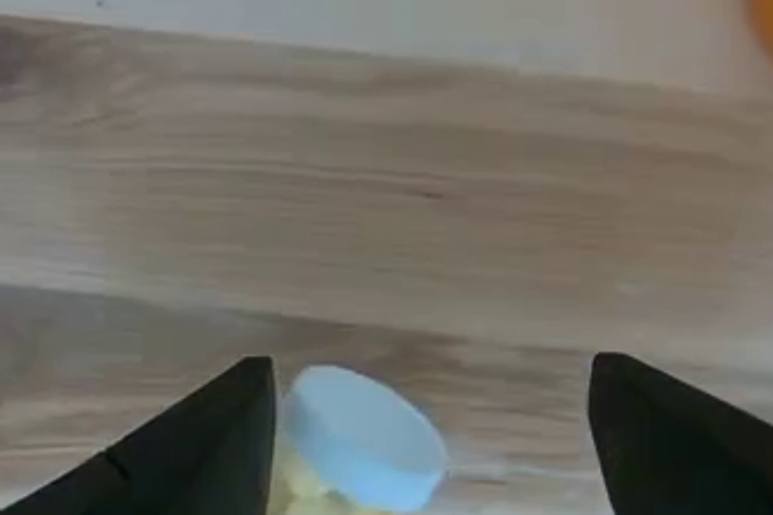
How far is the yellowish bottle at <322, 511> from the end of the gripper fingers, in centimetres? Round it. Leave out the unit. 4
